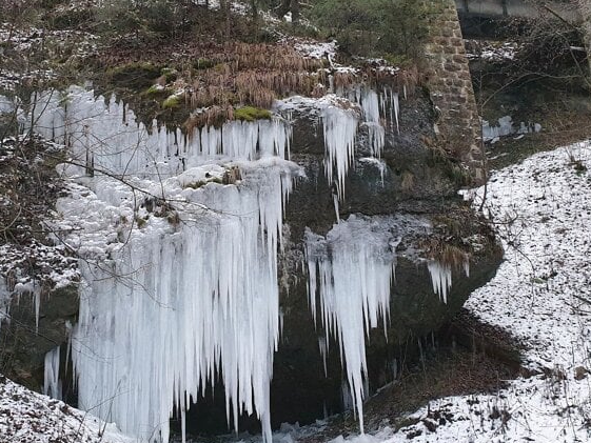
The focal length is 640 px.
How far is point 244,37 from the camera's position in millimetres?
9255

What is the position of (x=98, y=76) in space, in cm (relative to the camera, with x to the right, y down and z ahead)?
(-261, -193, 824)

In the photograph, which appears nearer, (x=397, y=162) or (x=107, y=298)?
(x=107, y=298)

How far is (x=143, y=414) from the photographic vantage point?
6.67 meters

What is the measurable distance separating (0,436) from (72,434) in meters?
0.70

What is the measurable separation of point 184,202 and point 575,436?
4487 millimetres

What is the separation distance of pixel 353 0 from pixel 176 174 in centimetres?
391

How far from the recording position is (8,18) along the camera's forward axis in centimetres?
811

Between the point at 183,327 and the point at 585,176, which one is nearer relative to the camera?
the point at 183,327

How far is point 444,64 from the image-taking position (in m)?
11.7

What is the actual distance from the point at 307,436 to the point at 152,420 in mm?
2303

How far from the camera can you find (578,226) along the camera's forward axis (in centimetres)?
1161

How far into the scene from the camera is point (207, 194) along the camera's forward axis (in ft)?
23.5

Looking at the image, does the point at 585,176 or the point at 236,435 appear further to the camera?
the point at 585,176

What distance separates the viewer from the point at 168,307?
6.88 m

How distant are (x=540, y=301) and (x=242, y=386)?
490 cm

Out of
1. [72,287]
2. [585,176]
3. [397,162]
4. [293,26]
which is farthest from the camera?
[585,176]

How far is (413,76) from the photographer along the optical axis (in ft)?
28.3

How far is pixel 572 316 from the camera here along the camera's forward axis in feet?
30.1

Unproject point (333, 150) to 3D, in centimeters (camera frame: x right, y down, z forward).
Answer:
(44, -85, 773)

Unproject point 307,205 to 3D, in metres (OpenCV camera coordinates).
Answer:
(0.12, -0.19, 7.59)

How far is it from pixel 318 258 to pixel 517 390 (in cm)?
267

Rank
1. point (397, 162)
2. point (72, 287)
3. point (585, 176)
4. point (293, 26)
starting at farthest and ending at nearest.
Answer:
point (585, 176) → point (293, 26) → point (397, 162) → point (72, 287)
